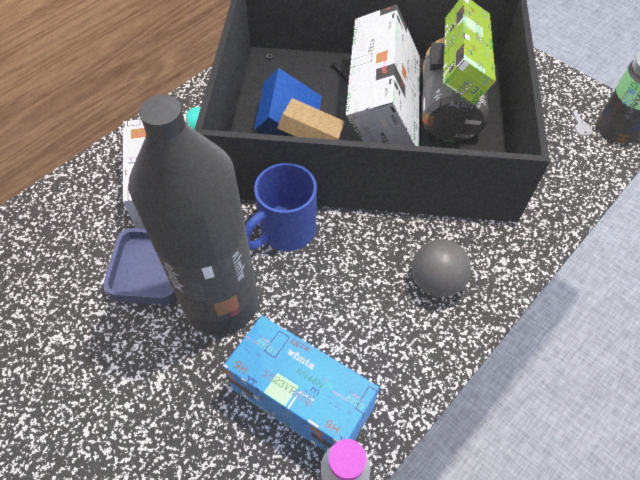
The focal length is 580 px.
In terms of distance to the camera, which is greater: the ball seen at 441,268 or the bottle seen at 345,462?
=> The ball.
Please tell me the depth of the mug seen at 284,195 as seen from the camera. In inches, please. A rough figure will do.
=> Roughly 29 inches.
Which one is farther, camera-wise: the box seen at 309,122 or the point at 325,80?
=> The point at 325,80.
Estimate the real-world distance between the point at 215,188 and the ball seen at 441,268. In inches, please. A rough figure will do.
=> Roughly 11 inches.
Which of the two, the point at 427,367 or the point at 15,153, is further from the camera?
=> The point at 15,153.
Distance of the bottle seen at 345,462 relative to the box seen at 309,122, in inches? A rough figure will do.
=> Roughly 16 inches.
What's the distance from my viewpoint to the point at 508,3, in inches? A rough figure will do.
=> Roughly 32 inches.
